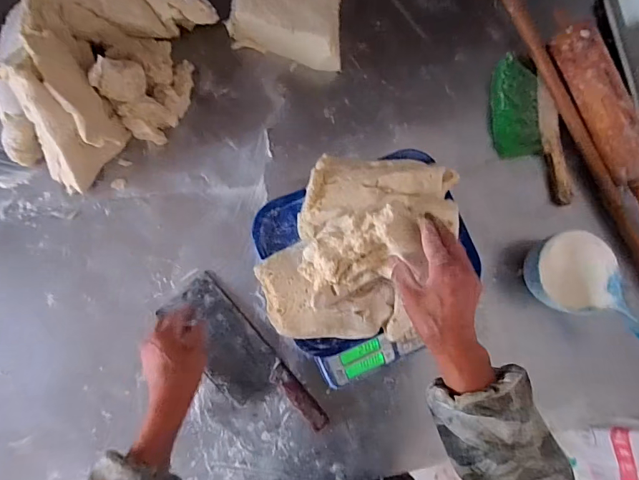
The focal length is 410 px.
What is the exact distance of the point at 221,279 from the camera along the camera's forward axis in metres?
0.664

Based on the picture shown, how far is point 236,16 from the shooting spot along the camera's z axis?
0.679m

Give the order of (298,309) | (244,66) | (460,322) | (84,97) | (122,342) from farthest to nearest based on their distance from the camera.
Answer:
(244,66) > (122,342) > (84,97) > (298,309) > (460,322)

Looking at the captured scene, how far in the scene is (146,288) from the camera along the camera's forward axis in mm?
654

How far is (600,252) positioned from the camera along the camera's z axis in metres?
0.637

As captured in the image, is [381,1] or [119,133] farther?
[381,1]

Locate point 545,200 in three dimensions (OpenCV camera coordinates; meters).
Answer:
(0.399, -0.070, 0.716)

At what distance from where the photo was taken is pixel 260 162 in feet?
2.288

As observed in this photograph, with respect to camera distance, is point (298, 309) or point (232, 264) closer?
point (298, 309)

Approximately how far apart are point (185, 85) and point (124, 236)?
27.4 cm

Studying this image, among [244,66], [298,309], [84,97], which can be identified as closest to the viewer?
[298,309]

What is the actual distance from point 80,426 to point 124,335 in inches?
5.76

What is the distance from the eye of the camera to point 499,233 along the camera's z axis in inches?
28.05

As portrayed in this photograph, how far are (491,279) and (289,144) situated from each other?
42.4 centimetres

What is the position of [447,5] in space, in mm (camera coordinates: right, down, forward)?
(237, -434, 752)

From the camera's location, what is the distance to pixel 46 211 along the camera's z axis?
0.657 m

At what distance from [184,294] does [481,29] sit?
0.710 metres

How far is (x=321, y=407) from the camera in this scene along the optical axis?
2.130 feet

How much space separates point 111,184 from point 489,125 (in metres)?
0.665

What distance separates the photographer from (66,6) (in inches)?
23.92

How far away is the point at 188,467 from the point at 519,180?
2.387ft

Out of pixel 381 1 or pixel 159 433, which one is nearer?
pixel 159 433

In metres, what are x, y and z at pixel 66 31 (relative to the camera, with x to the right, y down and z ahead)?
(-0.384, -0.315, 0.615)
